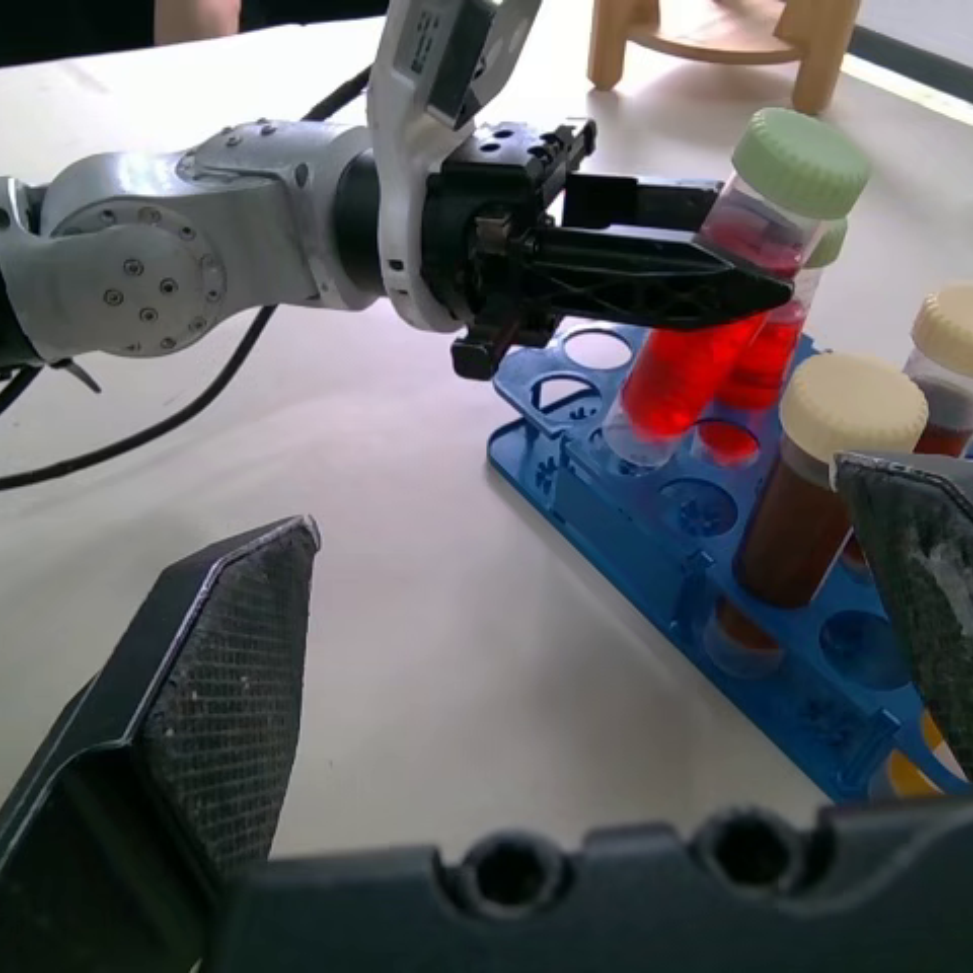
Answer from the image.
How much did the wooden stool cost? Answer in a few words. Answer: Can't tell from the photo.
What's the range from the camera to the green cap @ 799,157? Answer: 20.4 cm.
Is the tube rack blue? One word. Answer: Yes
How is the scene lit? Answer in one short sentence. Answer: The scene is brightly lit, with the tabletop looking washed out in places.
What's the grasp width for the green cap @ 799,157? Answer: 3.4 cm.
